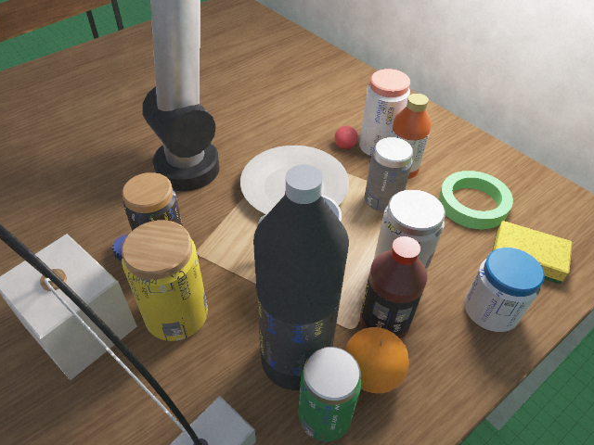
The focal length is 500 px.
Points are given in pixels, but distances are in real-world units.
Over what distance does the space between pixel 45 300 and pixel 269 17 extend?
94.7 centimetres

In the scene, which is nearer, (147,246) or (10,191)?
(147,246)

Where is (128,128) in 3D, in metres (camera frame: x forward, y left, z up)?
(0.938, 0.323, 0.181)

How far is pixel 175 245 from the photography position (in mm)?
557

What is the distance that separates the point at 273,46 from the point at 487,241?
672mm

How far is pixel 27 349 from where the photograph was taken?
0.627 m

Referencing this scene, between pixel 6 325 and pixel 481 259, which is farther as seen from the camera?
pixel 481 259

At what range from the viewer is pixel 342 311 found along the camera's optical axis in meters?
0.679

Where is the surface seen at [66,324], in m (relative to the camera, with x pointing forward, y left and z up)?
(0.543, 0.258, -0.115)

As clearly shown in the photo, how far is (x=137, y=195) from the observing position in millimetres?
612

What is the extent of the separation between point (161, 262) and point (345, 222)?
0.338 m

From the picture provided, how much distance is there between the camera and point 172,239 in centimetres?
56.2

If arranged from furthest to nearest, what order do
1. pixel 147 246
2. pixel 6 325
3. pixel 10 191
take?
pixel 10 191 > pixel 6 325 > pixel 147 246

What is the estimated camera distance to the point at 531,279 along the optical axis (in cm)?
60.6

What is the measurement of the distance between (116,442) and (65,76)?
2.669ft

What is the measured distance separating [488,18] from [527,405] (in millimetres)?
1157

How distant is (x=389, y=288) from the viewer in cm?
57.1

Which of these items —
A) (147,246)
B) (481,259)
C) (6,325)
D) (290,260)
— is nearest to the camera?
(290,260)

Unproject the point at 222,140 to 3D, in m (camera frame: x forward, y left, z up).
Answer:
(0.919, 0.139, 0.153)

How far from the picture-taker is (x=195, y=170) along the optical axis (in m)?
0.812

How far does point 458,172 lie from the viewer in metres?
0.836

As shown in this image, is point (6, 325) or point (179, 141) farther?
point (179, 141)

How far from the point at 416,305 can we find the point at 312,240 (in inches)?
9.39
